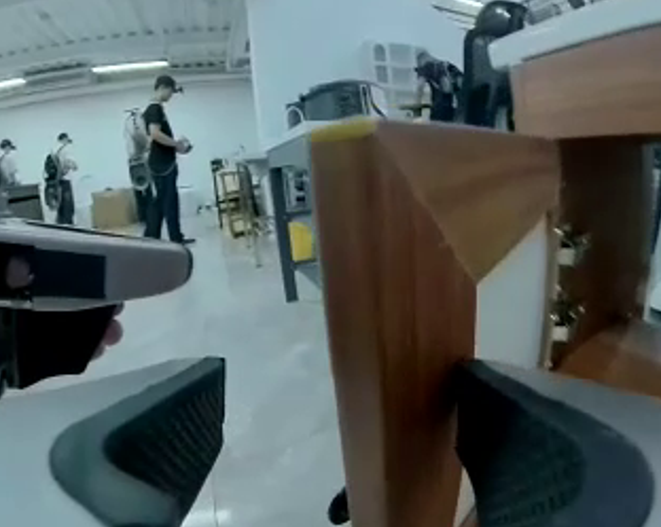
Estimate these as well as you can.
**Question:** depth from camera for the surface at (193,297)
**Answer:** Approx. 178.6 centimetres

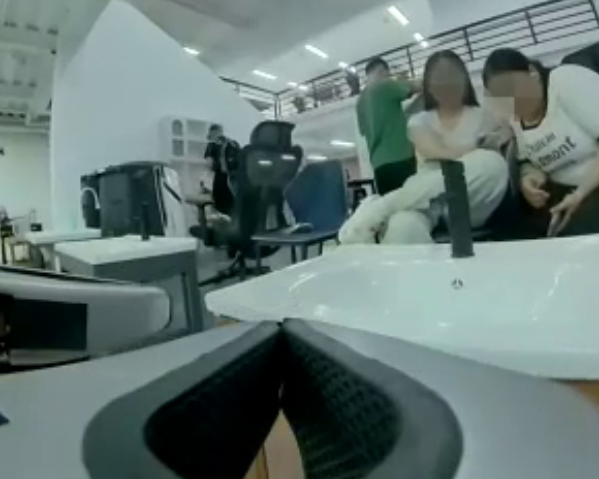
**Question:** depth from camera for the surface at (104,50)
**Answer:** Approx. 269.6 centimetres

